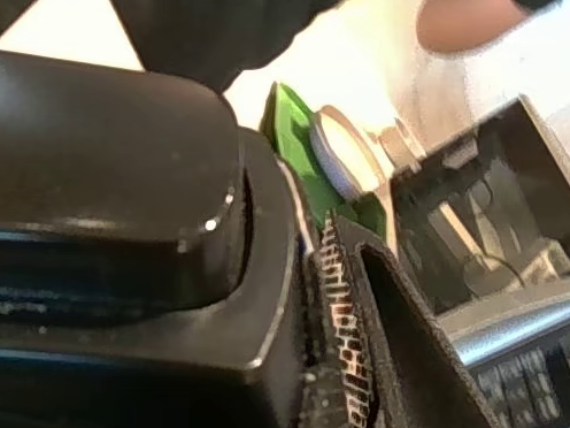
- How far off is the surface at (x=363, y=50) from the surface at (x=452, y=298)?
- roughly 0.91 m
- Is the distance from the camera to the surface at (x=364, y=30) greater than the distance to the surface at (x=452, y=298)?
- yes
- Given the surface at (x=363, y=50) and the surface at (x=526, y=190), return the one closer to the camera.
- the surface at (x=526, y=190)
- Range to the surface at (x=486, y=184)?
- roughly 0.78 m
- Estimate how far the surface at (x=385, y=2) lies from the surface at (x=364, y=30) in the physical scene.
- roughly 0.06 m
